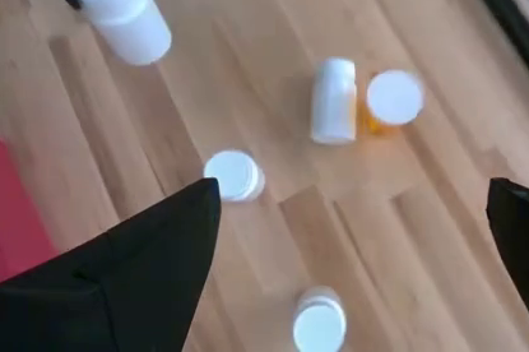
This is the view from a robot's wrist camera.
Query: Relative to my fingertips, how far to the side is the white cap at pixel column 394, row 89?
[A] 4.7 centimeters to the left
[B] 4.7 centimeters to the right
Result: [B] 4.7 centimeters to the right
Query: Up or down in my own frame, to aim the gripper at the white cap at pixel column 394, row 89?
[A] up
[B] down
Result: [B] down
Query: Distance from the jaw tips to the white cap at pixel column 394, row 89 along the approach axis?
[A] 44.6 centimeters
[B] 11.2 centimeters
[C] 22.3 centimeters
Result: [C] 22.3 centimeters
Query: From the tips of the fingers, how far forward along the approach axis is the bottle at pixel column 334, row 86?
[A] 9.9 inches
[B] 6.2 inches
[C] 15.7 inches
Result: [A] 9.9 inches
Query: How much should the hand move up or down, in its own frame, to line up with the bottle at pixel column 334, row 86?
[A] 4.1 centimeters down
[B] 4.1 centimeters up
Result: [A] 4.1 centimeters down
